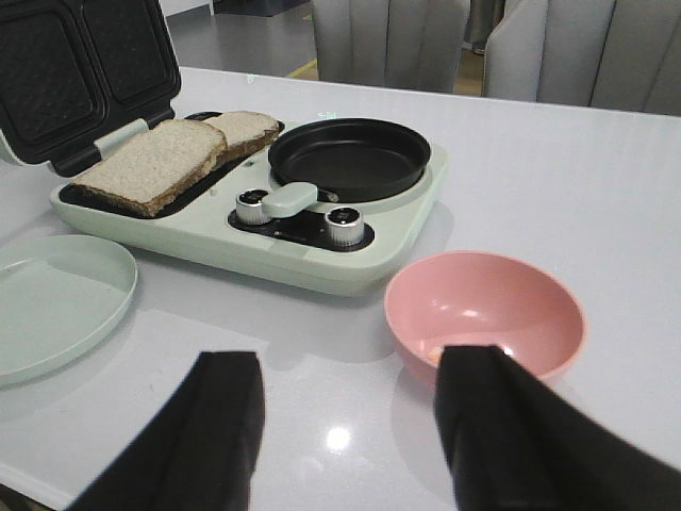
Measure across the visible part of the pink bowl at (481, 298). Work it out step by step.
True size ≈ 13.0 cm
Edge pixels: (387, 321), (581, 314)
Size in pixels = √((581 - 387)² + (321 - 314)²) = 194 px
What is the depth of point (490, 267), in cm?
40.5
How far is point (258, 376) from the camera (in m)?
0.101
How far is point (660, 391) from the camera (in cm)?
37.0
